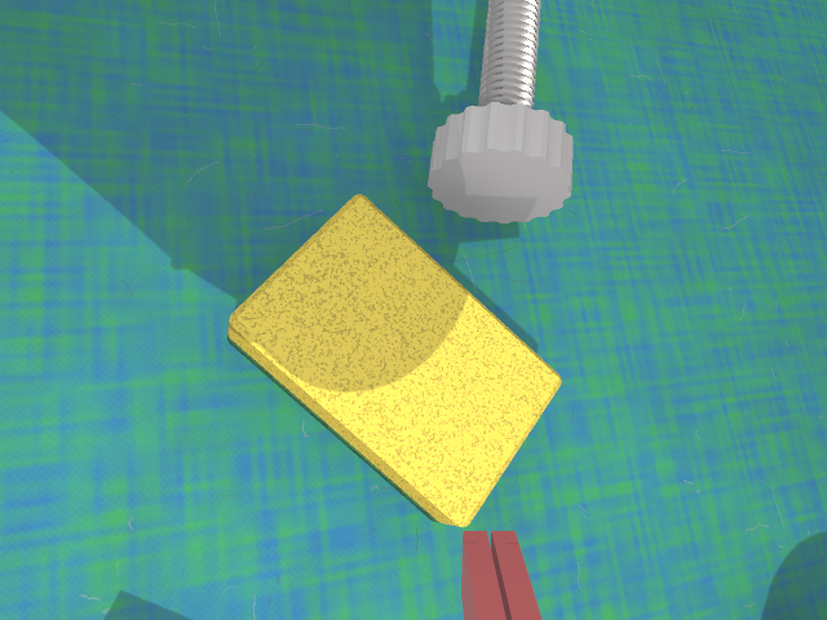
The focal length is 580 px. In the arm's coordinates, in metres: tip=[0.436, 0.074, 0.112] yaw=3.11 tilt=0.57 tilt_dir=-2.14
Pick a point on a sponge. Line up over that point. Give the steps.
Sponge: at (397, 361)
Spot straight below the gripper: (342, 516)
Offset right in the picture ≈ 0.009 m
Offset up in the picture ≈ 0.044 m
Picture right, in the arm's axes = (cos(yaw), sin(yaw)) = (cos(3.11), sin(3.11)) = (-1.000, 0.032)
Picture up, in the arm's axes = (-sin(yaw), cos(yaw)) = (-0.032, -1.000)
Move = offset right * picture right + offset up * picture up = 0.009 * (-1.000, 0.032) + 0.044 * (-0.032, -1.000) = (-0.010, -0.044) m
Goal = tip + move = (0.436, 0.074) + (-0.010, -0.044) = (0.426, 0.030) m
Length of the move = sqrt((-0.010)^2 + (-0.044)^2) = 0.045 m
Already lined up (within 0.02 m)? 0.045 >= 0.02, so no
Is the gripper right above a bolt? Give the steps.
Bolt: at (504, 141)
Spot straight below the gripper: (342, 516)
Offset right in the picture ≈ 0.036 m
Offset up in the picture ≈ 0.110 m
Picture right, in the arm's axes = (cos(yaw), sin(yaw)) = (cos(3.11), sin(3.11)) = (-1.000, 0.032)
Picture up, in the arm's axes = (-sin(yaw), cos(yaw)) = (-0.032, -1.000)
Move = offset right * picture right + offset up * picture up = 0.036 * (-1.000, 0.032) + 0.110 * (-0.032, -1.000) = (-0.040, -0.109) m
Goal = tip + move = (0.436, 0.074) + (-0.040, -0.109) = (0.396, -0.035) m
Length of the move = sqrt((-0.040)^2 + (-0.109)^2) = 0.116 m
Lined up (within 0.02 m)? 0.116 >= 0.02, so no
